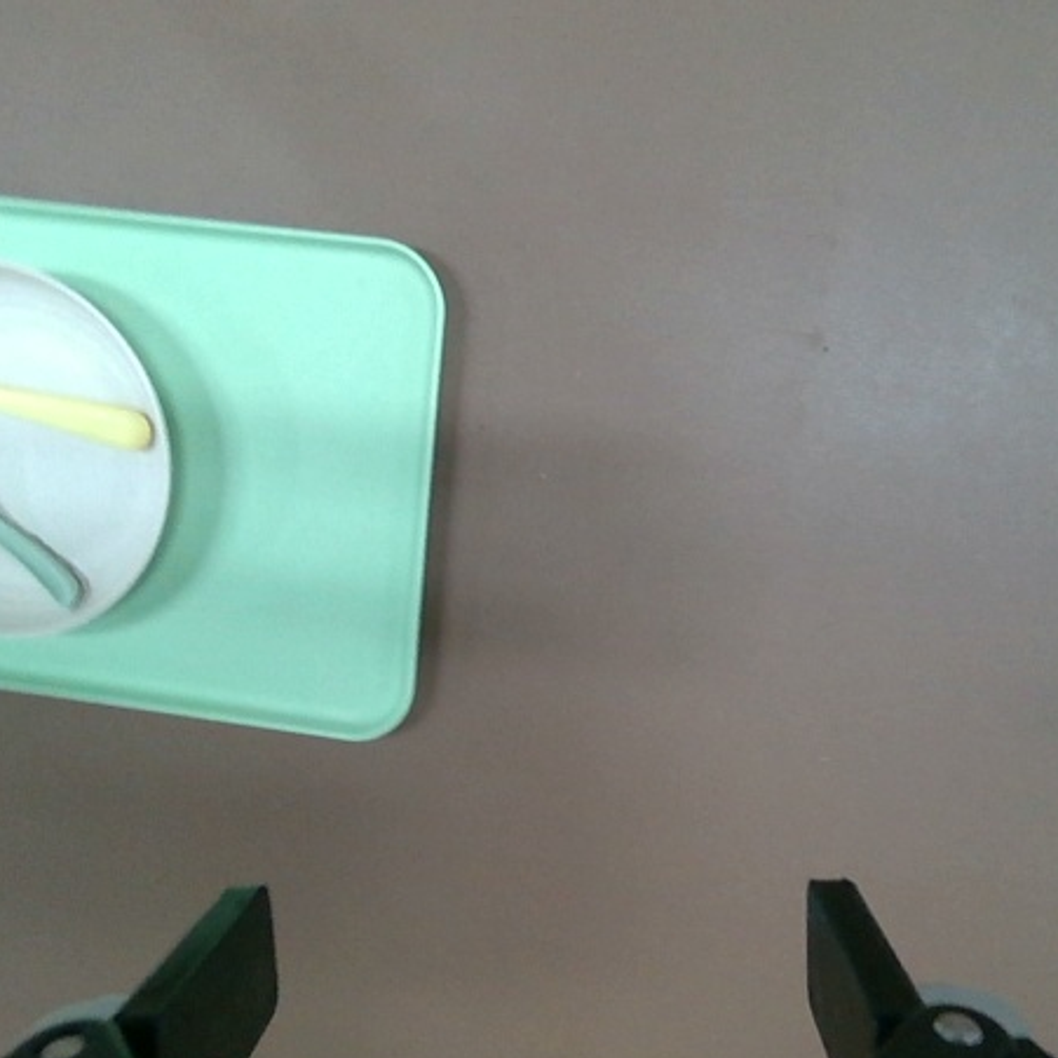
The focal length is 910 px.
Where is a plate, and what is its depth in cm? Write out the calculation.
Position in the image: (19, 329)
Endpoints: (8, 263), (8, 634)
Size in pixels = 634 - 263 = 371 px
Real size ≈ 19.8 cm
Depth = focal length · real size / size in pixels = 910 · 19.8 / 371 = 48.6 cm
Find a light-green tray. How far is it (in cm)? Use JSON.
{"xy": [285, 346], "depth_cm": 47.4}
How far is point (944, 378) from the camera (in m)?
0.450
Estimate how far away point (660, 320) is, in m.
0.457
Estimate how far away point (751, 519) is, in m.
0.470
